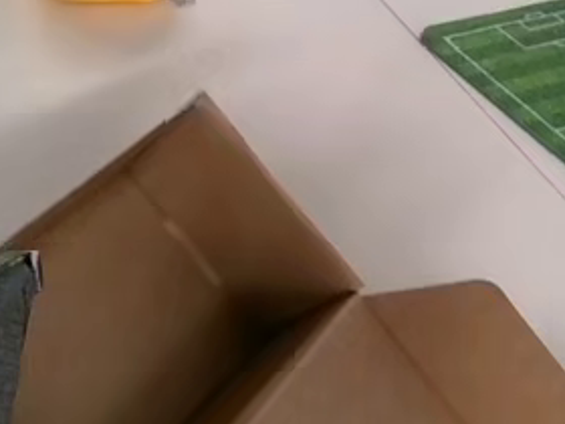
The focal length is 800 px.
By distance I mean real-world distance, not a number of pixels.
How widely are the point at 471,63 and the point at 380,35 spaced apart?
60mm

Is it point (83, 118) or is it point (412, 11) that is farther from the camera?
point (412, 11)

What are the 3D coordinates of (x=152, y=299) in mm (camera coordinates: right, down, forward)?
(-45, 30, 277)

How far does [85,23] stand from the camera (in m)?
0.47

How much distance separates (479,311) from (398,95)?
0.744 feet

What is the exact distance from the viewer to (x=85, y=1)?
1.558 ft

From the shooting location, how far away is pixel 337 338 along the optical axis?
0.26m

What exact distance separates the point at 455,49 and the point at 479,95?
0.161 ft

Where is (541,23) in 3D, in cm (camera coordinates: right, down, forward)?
(18.1, -13.2, 55.2)

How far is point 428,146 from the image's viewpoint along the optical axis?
1.408ft

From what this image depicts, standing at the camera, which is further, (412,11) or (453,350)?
(412,11)

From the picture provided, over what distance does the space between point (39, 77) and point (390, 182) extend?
7.64 inches

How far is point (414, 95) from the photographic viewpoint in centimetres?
46.4

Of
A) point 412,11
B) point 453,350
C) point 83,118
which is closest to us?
point 453,350

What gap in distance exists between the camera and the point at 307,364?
0.25 m

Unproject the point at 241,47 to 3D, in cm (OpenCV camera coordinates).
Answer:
(-2.5, -9.9, 47.7)

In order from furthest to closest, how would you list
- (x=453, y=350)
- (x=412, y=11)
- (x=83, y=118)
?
(x=412, y=11)
(x=83, y=118)
(x=453, y=350)

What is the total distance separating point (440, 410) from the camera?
0.28 metres

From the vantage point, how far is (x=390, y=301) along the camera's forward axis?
0.27m

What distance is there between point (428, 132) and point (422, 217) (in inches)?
2.82

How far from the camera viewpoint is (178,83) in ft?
1.44

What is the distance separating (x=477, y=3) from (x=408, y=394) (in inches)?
14.61
